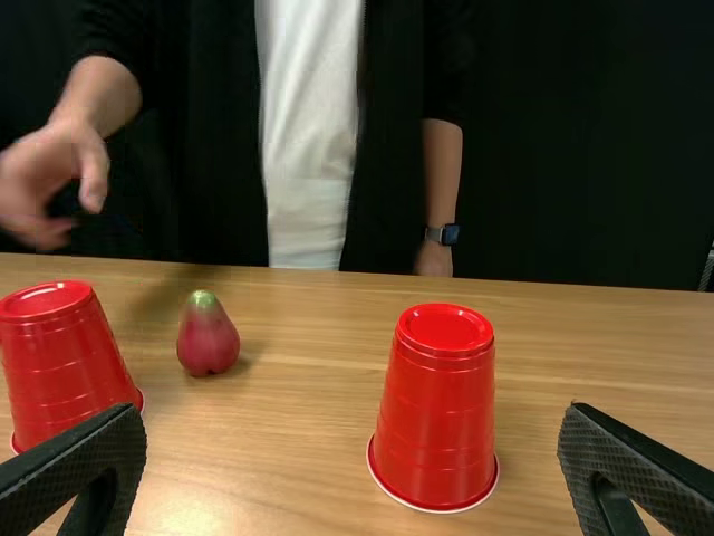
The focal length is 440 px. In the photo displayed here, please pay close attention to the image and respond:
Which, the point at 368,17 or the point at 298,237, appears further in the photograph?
the point at 298,237

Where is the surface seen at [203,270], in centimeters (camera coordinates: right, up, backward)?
(-22.2, -0.1, -65.8)

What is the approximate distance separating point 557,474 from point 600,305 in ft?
1.03

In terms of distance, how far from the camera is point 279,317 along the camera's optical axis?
0.52 meters

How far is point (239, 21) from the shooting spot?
0.56 m

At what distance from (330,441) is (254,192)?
41.3cm

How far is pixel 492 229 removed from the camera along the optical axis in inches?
30.08

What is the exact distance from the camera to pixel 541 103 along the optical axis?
69.0cm

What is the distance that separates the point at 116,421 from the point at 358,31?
58.7 cm

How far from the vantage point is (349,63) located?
573 mm

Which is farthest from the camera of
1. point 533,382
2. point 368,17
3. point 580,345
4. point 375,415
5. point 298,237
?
point 298,237

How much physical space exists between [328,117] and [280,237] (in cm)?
19.4

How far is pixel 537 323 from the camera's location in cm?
51.1

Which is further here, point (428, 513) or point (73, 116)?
point (73, 116)

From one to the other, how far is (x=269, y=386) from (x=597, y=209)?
0.63 metres

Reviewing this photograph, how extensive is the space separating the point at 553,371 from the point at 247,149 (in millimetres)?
483

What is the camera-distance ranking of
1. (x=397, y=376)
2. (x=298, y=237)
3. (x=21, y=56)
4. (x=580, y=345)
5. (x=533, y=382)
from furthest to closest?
1. (x=21, y=56)
2. (x=298, y=237)
3. (x=580, y=345)
4. (x=533, y=382)
5. (x=397, y=376)

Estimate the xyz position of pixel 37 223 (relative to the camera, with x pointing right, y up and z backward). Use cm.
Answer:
(-28.3, 4.2, -38.8)

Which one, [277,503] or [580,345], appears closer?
[277,503]

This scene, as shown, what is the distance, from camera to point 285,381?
41.1cm

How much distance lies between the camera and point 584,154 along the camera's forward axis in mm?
708

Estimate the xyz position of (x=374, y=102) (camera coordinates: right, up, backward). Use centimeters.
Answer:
(3.3, 22.5, -57.9)

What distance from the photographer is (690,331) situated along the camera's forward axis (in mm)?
491
